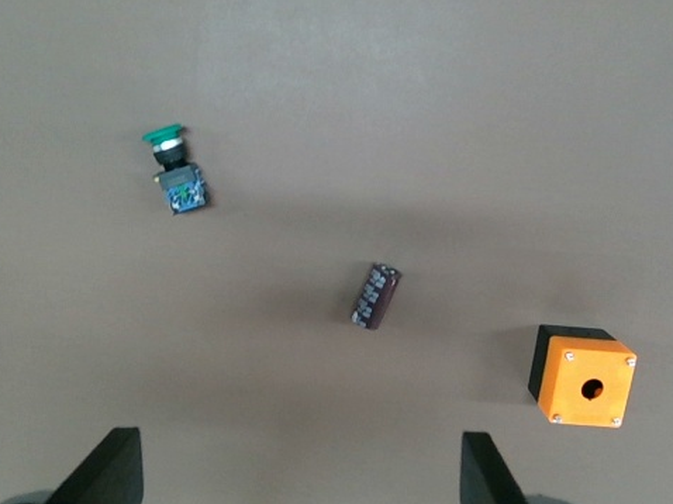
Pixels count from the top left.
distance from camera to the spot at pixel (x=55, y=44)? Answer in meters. 0.500 meters.
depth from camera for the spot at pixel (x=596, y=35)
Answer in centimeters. 49.5 centimeters.
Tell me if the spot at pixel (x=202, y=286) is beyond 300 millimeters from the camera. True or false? True.
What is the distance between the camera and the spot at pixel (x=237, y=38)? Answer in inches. 19.6 inches.
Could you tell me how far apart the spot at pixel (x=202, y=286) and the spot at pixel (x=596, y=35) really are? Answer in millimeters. 448 millimeters.
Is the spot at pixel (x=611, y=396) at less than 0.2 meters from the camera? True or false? False.
